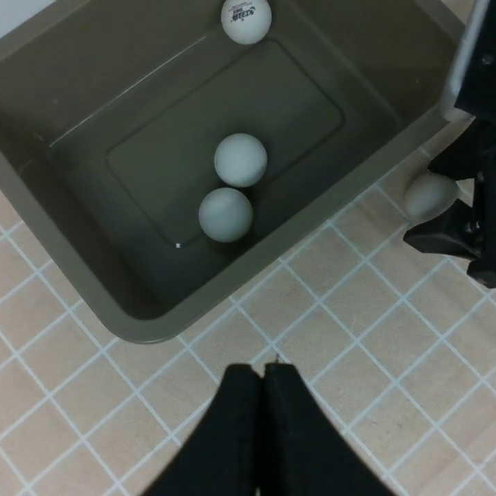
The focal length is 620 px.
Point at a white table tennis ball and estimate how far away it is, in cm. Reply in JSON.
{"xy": [252, 25], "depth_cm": 47.5}
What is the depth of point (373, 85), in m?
0.489
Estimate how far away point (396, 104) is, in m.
0.480
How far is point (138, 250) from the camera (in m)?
0.461
